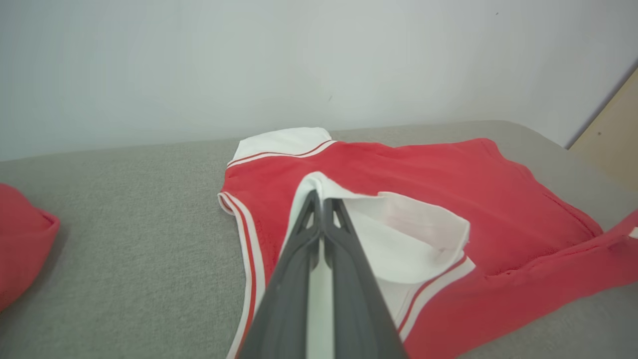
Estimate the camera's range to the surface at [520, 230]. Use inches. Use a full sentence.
The image puts the surface at [520, 230] at a depth of 11 inches.
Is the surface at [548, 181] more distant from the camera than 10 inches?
yep
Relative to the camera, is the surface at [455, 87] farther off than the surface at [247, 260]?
yep
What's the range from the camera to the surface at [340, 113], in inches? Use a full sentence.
The surface at [340, 113] is at a depth of 22 inches.
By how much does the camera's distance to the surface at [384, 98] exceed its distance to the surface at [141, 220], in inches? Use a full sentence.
The distance from the camera to the surface at [384, 98] exceeds that to the surface at [141, 220] by 14 inches.
